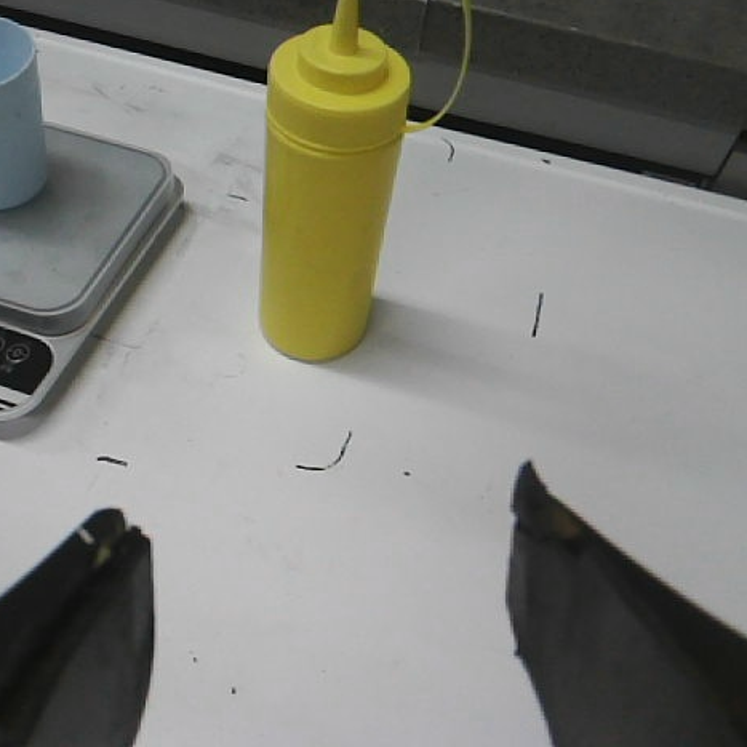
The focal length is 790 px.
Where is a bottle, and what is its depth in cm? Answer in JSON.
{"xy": [338, 82], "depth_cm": 32.1}
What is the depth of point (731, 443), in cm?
43.2
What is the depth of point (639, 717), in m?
0.07
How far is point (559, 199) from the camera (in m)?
0.56
